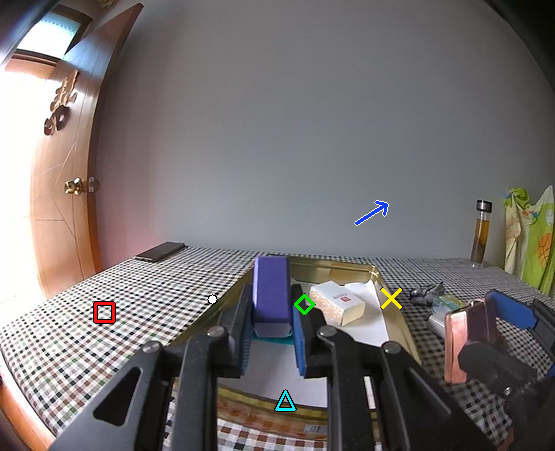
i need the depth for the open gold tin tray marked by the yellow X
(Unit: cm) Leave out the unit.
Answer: 21.8
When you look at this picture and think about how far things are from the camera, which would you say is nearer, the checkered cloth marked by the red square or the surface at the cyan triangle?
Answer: surface at the cyan triangle
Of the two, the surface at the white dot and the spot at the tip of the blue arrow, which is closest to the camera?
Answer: surface at the white dot
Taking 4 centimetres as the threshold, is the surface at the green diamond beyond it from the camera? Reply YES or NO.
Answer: YES.
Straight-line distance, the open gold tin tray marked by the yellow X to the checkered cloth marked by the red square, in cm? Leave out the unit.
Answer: 39.0
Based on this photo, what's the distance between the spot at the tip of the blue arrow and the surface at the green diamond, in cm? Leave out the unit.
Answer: 55.0
